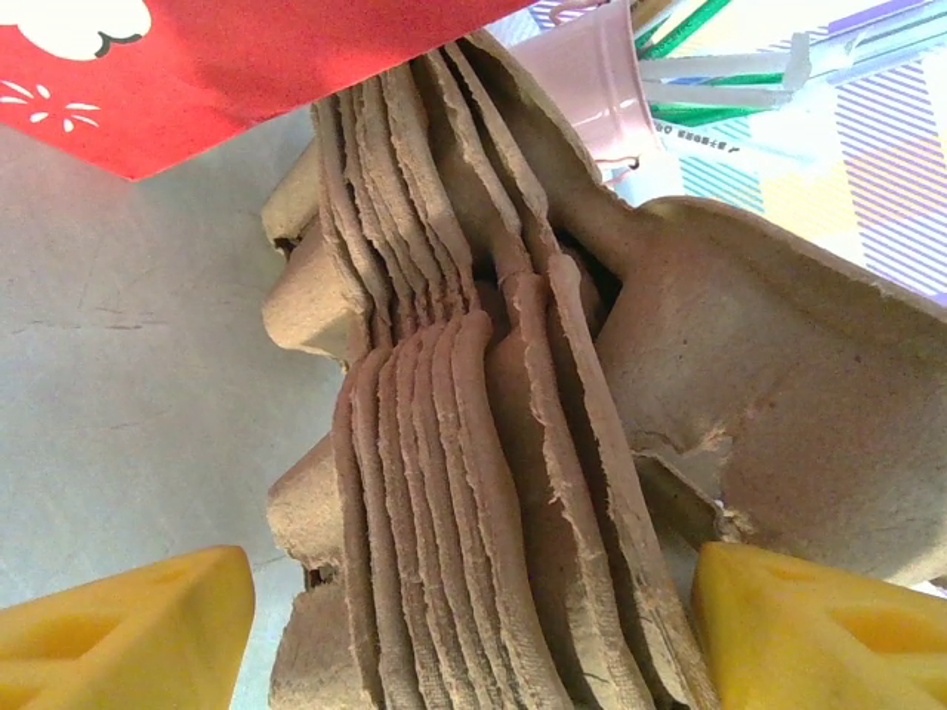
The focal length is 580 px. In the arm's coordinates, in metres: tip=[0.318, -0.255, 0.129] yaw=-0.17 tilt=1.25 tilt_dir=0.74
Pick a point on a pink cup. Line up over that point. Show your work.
Pink cup: pixel (583, 59)
Going straight down, the gripper lands at: (470, 576)
Offset right in the image ≈ 0.143 m
Offset up in the image ≈ 0.266 m
Image right, in the arm's axes = (cos(yaw), sin(yaw)) = (cos(-0.17), sin(-0.17)) = (0.986, -0.169)
Image up, in the arm's axes = (-sin(yaw), cos(yaw)) = (0.169, 0.986)
Move = offset right · image right + offset up · image up = 0.143 · (0.986, -0.169) + 0.266 · (0.169, 0.986) = (0.186, 0.238) m
New position = tip + move = (0.318, -0.255) + (0.186, 0.238) = (0.504, -0.017) m
Distance to move = √(0.186² + 0.238²) = 0.302 m
Lined up to begin with (within 0.02 m)? 0.302 ≥ 0.02, so no
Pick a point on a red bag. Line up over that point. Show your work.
Red bag: pixel (133, 85)
Going straight down, the gripper lands at: (470, 576)
Offset right in the image ≈ -0.038 m
Offset up in the image ≈ 0.106 m
Image right, in the arm's axes = (cos(yaw), sin(yaw)) = (cos(-0.17), sin(-0.17)) = (0.986, -0.169)
Image up, in the arm's axes = (-sin(yaw), cos(yaw)) = (0.169, 0.986)
Move = offset right · image right + offset up · image up = -0.038 · (0.986, -0.169) + 0.106 · (0.169, 0.986) = (-0.020, 0.111) m
New position = tip + move = (0.318, -0.255) + (-0.020, 0.111) = (0.298, -0.144) m
Distance to move = √((-0.020)² + 0.111²) = 0.113 m
Lined up to begin with (within 0.02 m)? 0.113 ≥ 0.02, so no
